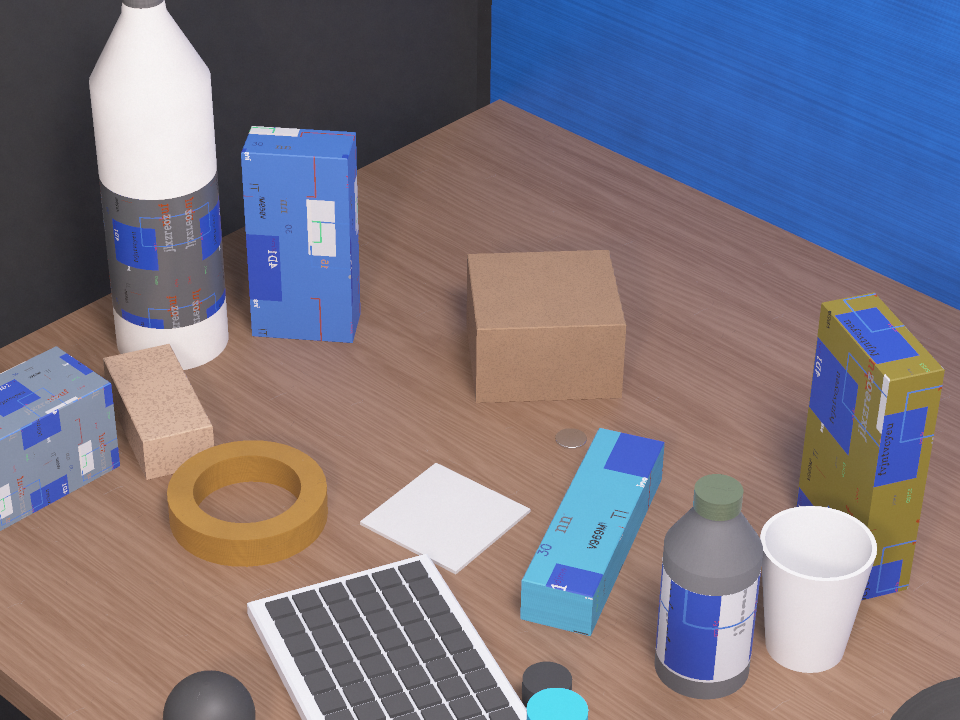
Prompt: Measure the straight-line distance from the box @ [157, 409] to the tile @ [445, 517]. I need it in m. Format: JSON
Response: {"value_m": 0.23}

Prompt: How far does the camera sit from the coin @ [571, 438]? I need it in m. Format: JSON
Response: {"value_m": 1.59}

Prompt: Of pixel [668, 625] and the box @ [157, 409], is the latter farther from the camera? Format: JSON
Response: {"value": true}

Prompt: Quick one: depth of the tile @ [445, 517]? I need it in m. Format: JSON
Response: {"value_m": 1.51}

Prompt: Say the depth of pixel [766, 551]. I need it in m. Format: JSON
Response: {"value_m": 1.36}

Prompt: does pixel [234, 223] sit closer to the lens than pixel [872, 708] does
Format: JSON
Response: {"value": false}

